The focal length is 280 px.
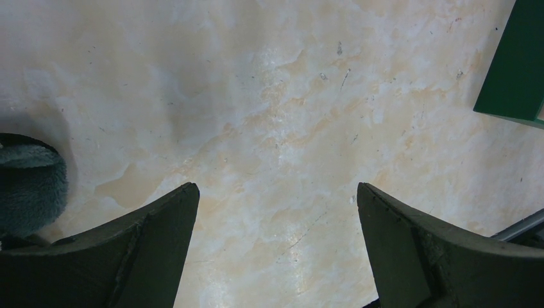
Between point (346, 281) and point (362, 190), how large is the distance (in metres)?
0.222

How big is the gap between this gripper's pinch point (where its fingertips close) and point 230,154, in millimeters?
75

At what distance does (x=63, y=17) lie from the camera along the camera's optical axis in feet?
0.489

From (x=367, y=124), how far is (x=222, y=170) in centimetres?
13.9

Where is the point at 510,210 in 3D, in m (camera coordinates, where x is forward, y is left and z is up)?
(0.427, -0.364, -0.087)

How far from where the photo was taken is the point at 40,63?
15.1cm

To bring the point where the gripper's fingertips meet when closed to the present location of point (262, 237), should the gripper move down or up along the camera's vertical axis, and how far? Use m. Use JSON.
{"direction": "down", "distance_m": 0.056}

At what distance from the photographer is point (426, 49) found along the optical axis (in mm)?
258

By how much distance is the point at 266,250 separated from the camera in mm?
257

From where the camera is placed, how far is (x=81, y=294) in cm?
6.3

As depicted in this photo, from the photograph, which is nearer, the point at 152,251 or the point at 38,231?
the point at 152,251

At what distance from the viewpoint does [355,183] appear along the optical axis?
27.6 centimetres

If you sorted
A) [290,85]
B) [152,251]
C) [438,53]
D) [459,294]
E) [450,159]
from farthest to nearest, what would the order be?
[450,159], [438,53], [290,85], [152,251], [459,294]

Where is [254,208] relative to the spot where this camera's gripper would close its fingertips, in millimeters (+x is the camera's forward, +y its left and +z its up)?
(88, 19, -27)

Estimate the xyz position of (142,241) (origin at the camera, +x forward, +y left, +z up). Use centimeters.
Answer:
(8.9, 4.3, -2.8)

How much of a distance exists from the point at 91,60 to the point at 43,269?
147mm

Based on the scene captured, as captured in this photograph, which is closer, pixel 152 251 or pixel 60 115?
pixel 152 251

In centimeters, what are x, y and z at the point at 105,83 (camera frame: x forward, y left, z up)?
(16.6, 10.3, 4.2)

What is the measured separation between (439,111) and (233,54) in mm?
229

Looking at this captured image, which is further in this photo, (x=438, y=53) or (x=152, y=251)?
(x=438, y=53)

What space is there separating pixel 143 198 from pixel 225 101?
91mm

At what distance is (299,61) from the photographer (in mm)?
212

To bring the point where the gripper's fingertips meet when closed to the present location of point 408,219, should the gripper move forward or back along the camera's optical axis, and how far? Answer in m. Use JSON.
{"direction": "back", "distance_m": 0.056}

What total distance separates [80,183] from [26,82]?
0.215 feet

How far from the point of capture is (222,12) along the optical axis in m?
0.180

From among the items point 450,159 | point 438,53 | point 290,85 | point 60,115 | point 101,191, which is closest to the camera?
point 60,115

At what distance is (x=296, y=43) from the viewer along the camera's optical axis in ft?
0.676
